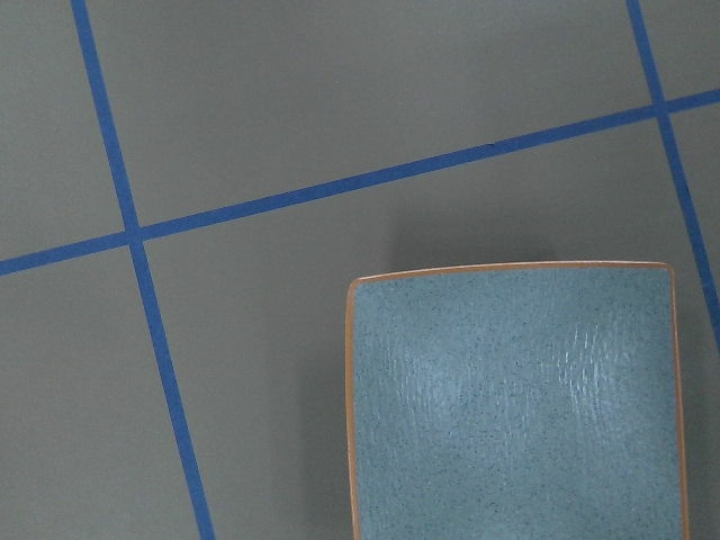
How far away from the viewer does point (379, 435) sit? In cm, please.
32.0 centimetres.

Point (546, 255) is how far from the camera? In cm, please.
Depth: 39.0 centimetres.

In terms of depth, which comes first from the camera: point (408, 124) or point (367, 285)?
It looks like point (367, 285) is nearer.

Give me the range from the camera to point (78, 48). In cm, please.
Estimated at 37.7 centimetres.

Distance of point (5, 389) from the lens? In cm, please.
Point (5, 389) sits about 36.8 centimetres away.

